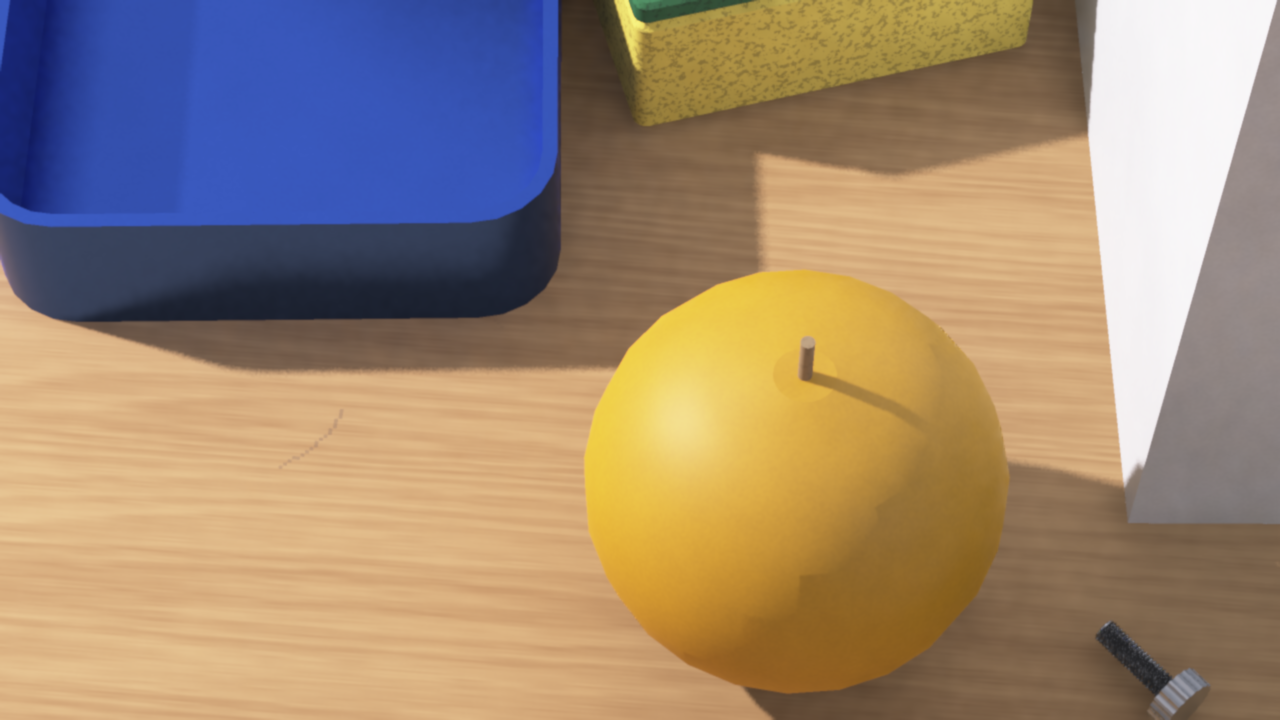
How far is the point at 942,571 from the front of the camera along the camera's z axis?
1.639ft

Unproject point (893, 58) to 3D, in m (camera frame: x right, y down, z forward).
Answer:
(0.054, -0.064, 0.615)

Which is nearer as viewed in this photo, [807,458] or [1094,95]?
[807,458]

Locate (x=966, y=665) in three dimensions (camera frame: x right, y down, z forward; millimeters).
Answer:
(61, 57, 545)

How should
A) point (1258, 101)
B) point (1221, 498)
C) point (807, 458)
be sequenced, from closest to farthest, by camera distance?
point (1258, 101)
point (807, 458)
point (1221, 498)

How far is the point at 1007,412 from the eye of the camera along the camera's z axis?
1.889ft

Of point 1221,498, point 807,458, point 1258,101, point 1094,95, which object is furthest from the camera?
point 1094,95

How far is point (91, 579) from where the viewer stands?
55.5cm

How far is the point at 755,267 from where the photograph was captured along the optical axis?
595mm

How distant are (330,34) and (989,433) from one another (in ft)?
0.624

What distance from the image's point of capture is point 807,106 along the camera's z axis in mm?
618

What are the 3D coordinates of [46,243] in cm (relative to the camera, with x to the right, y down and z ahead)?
(-11.5, -2.3, 56.5)

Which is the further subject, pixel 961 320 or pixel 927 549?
pixel 961 320

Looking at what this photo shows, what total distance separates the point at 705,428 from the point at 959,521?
0.047 meters

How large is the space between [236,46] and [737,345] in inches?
6.74

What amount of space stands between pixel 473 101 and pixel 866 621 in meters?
0.170

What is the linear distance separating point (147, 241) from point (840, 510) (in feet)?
0.515

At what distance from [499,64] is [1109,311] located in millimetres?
140

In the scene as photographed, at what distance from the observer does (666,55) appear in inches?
23.39

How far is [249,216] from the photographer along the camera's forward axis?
0.561 m

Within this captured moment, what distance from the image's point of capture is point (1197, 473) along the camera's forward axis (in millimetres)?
546

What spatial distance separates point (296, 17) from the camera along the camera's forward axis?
2.056 feet

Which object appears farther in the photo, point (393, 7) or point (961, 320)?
point (393, 7)
